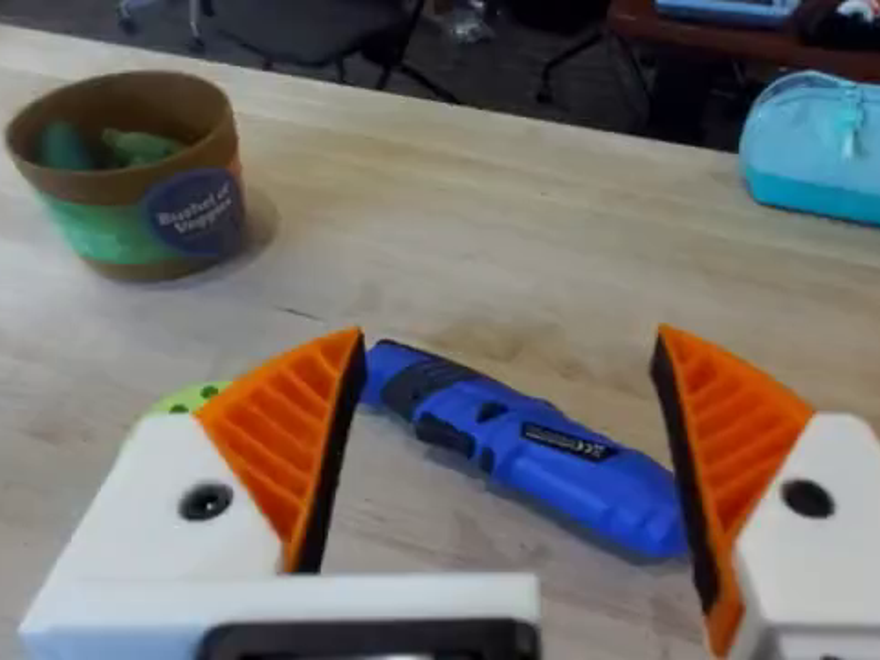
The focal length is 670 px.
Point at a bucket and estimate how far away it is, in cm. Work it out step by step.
Position in the image: (149, 219)
Opposite edges: (109, 76), (149, 279)
Size in the image = √((149 − 109)² + (279 − 76)²) = 207 px
True size ≈ 16.2 cm
Depth = focal length × true size / size in the image = 670 × 16.2 / 207 = 52.4 cm
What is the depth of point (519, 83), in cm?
237.2
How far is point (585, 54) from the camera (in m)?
2.493
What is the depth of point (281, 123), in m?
0.716
